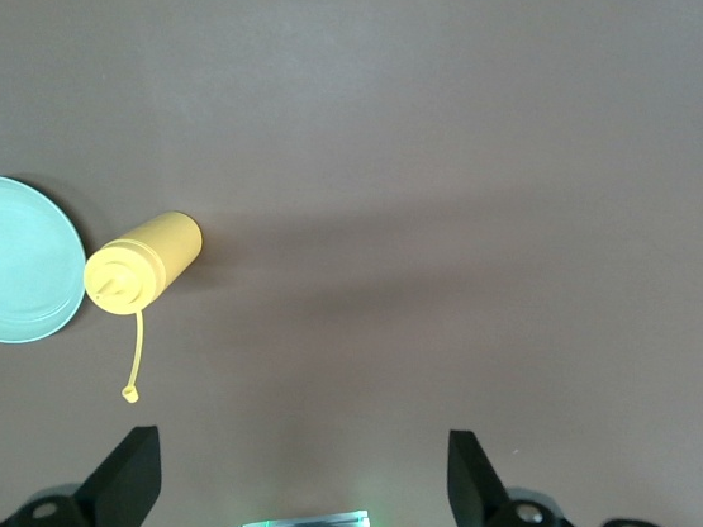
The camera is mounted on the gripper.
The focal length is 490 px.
Q1. Distance of pixel column 109, row 161 from the lens? Measure in cm. Digits only.
A1. 54

Q2. Which is further into the scene, pixel column 175, row 196 or pixel column 196, row 468?
A2. pixel column 196, row 468

Q3. Give me the depth of pixel column 454, row 422. Measure in cm. Digits only.
A3. 65

Q4. Checking: how far is pixel column 687, row 292 from my camera right now? Measure in cm. Digits only.
A4. 61

